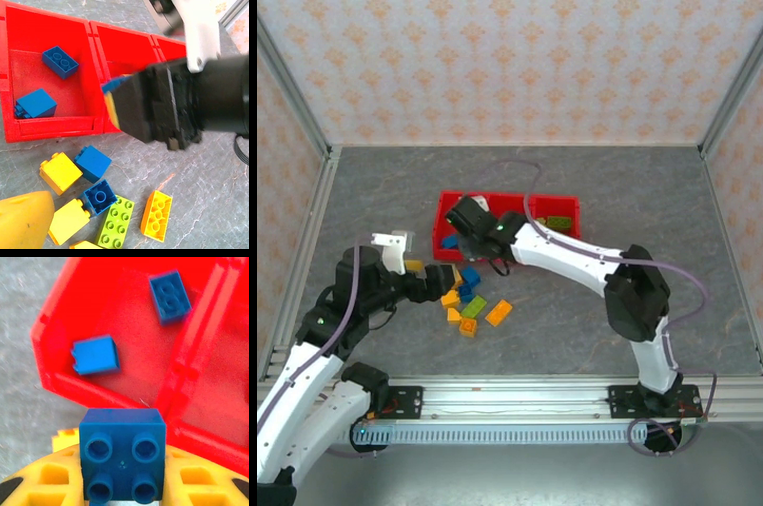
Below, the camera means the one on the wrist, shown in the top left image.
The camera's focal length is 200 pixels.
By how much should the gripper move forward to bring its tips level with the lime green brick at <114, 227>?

In the pointing direction, the distance still to close between the jaws and the lime green brick at <114, 227> is 106 millimeters.

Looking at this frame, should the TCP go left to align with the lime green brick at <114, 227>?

Yes.

